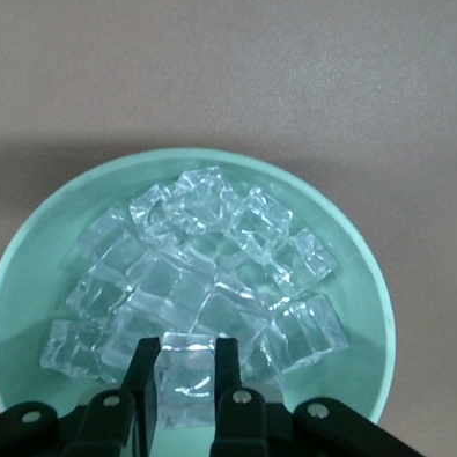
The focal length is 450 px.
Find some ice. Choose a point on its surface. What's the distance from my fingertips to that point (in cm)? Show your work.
Where the fingertips would meet: at (187, 363), depth ~ 16.4 cm
Ice: at (184, 366), depth ~ 15.1 cm
Ahead = object depth - fingertip depth = 15.1 - 16.4 = -1.3 cm
Right of the fingertips ~ 0.0 cm
Down from the fingertips ~ -0.4 cm
Straight-line distance = sqrt(ahead**2 + right**2 + down**2) = sqrt((-1.3)**2 + 0.0**2 + (-0.4)**2) = 1.4 cm
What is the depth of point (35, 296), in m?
0.160
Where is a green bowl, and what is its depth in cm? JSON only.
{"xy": [41, 267], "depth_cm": 15.8}
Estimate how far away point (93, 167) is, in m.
0.191
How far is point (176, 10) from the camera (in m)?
0.180
